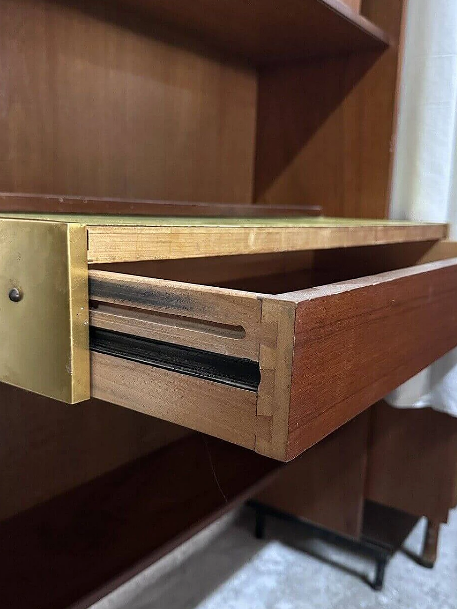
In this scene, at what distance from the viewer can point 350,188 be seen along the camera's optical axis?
4.41 ft

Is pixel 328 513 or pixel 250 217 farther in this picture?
pixel 328 513

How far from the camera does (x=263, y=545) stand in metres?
1.53

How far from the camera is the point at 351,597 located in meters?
1.34

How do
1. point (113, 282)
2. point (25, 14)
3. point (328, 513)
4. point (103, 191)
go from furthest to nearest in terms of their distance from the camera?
1. point (328, 513)
2. point (103, 191)
3. point (25, 14)
4. point (113, 282)

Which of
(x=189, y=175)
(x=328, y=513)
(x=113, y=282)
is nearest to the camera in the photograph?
(x=113, y=282)

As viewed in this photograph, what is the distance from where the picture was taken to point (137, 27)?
106 cm

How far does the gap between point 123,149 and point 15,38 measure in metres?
0.26

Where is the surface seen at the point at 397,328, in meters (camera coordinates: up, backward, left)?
(-0.03, -0.61, -0.17)

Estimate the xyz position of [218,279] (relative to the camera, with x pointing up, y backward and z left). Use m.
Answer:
(0.05, -1.24, 0.02)

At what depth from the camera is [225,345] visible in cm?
44

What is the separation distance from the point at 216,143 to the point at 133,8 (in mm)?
338

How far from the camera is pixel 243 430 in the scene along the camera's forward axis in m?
0.44

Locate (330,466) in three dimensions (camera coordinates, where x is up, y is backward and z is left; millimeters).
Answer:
(-395, -1447, -247)

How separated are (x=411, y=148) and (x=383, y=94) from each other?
5.1 inches

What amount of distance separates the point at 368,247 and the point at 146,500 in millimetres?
693

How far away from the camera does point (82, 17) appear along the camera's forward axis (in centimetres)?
96

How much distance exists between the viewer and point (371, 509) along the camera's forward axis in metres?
1.72

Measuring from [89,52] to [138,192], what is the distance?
0.25 meters

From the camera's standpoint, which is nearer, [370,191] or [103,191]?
[103,191]

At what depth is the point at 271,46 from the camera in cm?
127

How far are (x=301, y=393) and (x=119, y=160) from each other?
2.47 feet
